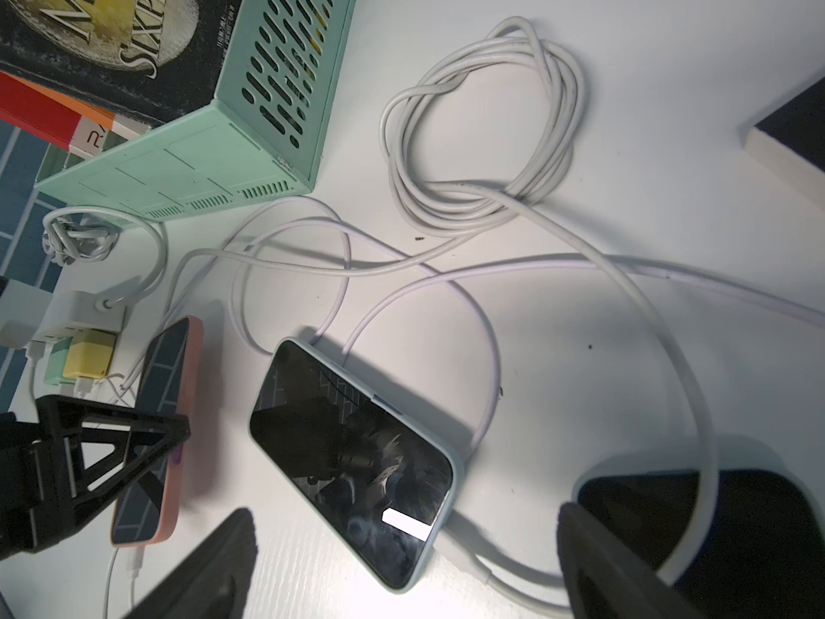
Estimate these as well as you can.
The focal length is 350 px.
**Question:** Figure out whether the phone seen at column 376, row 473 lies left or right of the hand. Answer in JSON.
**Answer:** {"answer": "left"}

